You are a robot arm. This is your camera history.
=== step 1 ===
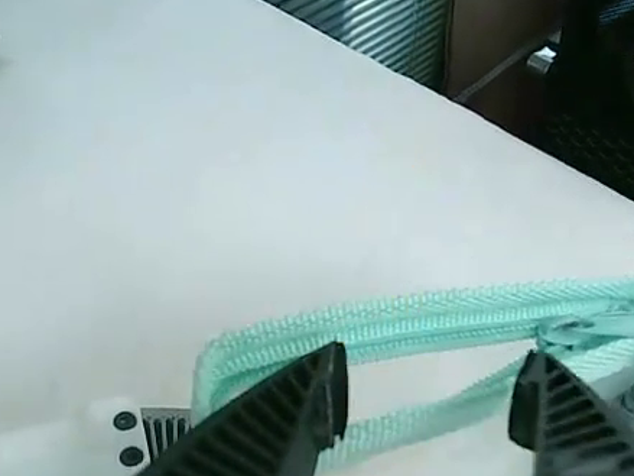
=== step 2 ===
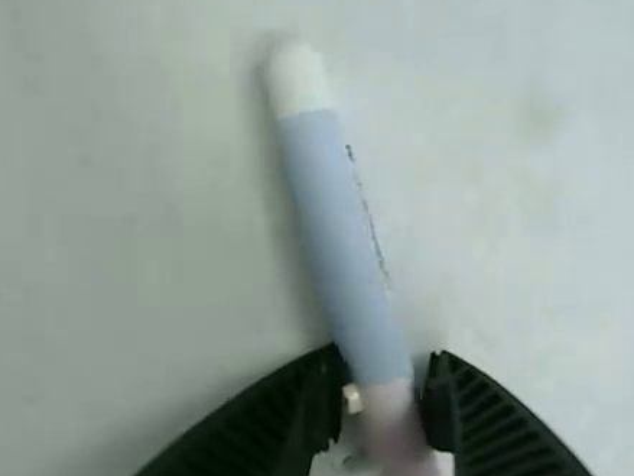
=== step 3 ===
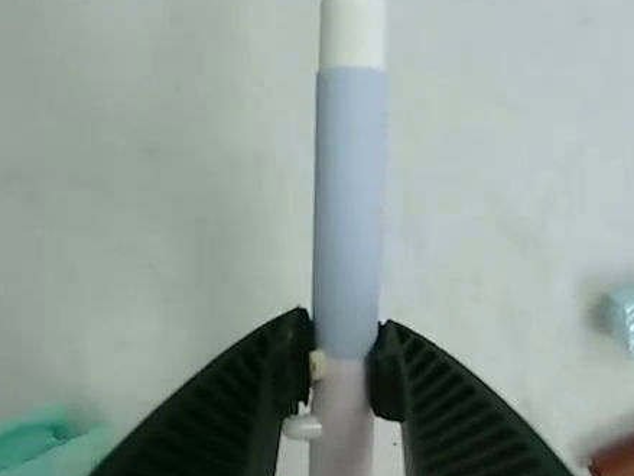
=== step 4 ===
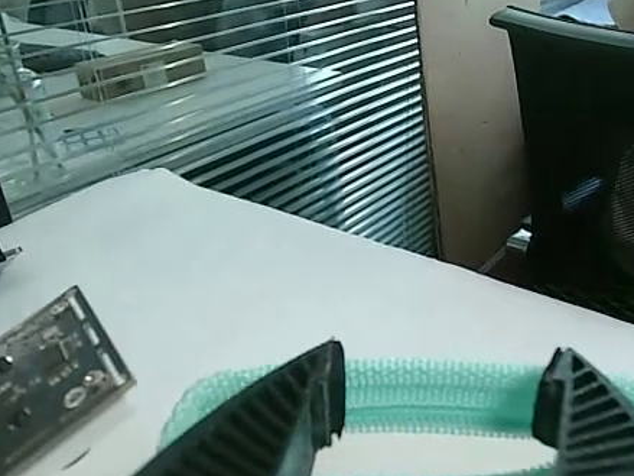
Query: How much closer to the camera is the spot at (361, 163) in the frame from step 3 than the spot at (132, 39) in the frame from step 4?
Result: 74.0 centimetres.
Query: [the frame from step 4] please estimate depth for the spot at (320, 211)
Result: 123.7 centimetres.
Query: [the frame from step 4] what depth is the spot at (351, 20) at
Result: 117.2 centimetres.
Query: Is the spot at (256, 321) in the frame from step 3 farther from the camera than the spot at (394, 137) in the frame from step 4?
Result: No.
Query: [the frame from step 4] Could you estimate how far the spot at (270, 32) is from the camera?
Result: 104.5 centimetres.
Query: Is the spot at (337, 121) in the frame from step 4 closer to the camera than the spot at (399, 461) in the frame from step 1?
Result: No.
